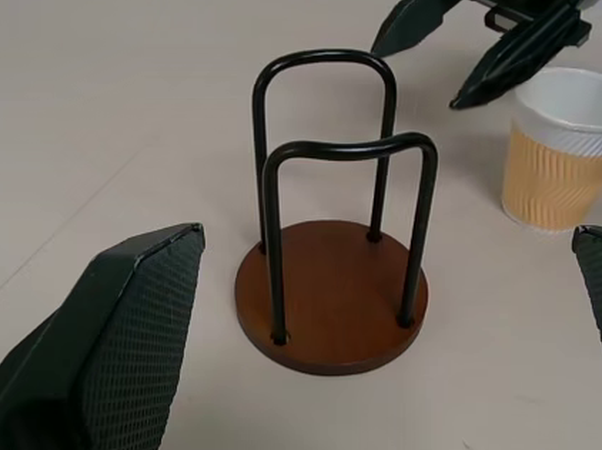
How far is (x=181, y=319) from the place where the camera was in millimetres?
95

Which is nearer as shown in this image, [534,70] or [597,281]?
[597,281]

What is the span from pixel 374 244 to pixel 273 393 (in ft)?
0.34

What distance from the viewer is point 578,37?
0.891ft

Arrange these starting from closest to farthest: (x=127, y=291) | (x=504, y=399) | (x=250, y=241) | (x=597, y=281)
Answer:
(x=127, y=291)
(x=597, y=281)
(x=504, y=399)
(x=250, y=241)

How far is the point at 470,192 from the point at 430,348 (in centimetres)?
13.2

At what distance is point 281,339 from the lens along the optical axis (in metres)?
0.27

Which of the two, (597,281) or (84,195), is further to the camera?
(84,195)

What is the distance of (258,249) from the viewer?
322 millimetres

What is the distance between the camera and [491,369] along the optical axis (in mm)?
270

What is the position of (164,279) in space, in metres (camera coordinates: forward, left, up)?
(0.086, 0.020, -0.008)

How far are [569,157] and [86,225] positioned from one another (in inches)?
11.29

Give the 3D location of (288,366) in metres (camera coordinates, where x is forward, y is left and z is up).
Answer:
(0.274, 0.005, -0.068)

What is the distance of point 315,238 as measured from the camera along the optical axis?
0.33 metres

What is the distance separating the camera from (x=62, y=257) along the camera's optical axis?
1.093 ft

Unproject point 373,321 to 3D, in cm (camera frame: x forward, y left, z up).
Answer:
(28.4, -3.7, -4.8)

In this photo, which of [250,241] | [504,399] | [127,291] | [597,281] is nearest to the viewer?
[127,291]

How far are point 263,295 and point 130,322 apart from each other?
22.5 centimetres

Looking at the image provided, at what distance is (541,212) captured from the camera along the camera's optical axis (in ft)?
1.09

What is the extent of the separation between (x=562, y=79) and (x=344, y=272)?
178 millimetres

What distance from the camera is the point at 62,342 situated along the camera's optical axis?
0.214 feet

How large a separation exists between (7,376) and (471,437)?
22.5cm

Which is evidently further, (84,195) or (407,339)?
(84,195)
